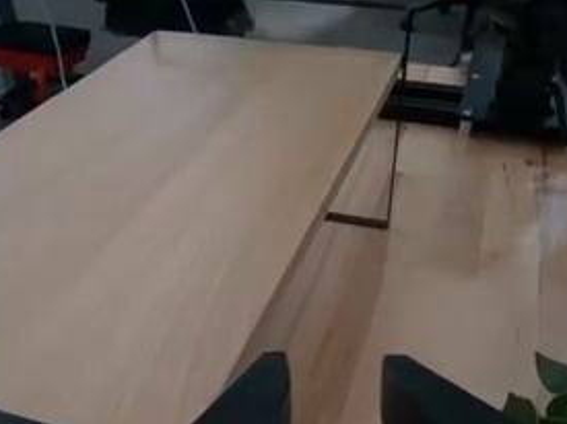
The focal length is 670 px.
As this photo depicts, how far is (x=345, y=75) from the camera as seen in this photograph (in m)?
0.462

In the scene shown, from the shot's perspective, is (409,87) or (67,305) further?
(409,87)

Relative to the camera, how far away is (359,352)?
0.444 m

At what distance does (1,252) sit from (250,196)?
0.378 feet

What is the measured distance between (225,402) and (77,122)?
343 millimetres

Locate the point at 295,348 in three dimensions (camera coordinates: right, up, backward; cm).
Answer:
(0.8, -9.3, -44.7)

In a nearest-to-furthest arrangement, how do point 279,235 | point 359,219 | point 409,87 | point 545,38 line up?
1. point 279,235
2. point 359,219
3. point 545,38
4. point 409,87

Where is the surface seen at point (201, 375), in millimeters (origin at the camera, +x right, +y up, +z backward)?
(-28, -56, -223)

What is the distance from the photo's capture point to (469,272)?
521 millimetres

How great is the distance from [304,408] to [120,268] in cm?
17.7

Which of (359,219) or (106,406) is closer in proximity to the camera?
(106,406)

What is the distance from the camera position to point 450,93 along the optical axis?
2.578 feet

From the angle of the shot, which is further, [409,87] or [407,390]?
[409,87]

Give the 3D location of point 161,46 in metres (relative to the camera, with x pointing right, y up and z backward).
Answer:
(-0.091, 0.123, -0.513)

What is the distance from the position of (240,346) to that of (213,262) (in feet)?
0.173

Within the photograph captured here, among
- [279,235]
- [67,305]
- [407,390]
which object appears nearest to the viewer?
[407,390]

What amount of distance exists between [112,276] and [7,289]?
0.041 m

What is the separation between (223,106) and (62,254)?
0.167 meters

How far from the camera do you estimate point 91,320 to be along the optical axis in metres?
0.247

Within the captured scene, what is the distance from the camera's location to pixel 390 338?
0.457 meters

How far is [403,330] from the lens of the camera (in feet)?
1.519

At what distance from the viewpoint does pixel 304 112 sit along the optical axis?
1.337 ft

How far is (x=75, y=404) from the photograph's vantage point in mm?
212
